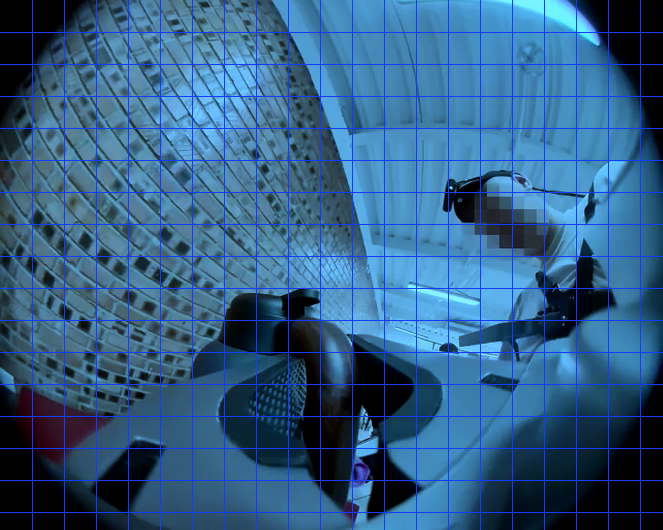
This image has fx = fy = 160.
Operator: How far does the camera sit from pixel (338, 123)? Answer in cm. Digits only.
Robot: 101.7
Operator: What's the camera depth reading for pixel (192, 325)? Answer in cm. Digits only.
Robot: 49.4
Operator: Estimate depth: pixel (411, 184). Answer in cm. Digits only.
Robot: 149.4
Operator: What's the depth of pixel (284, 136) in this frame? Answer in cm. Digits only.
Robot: 67.8
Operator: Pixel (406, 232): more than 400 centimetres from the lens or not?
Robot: No
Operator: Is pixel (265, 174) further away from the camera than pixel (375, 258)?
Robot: No
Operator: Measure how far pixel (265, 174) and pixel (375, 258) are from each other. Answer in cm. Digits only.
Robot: 240.7
